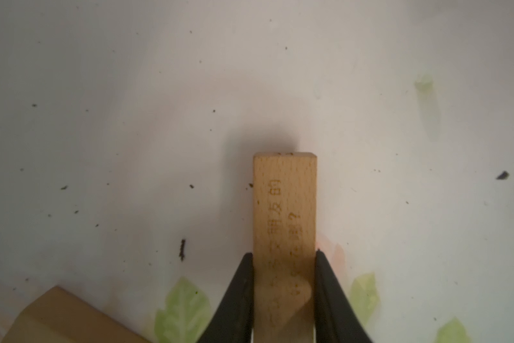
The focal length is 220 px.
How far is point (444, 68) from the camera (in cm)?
10.7
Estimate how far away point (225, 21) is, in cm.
9.9
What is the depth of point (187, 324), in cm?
10.6
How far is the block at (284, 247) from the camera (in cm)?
8.5
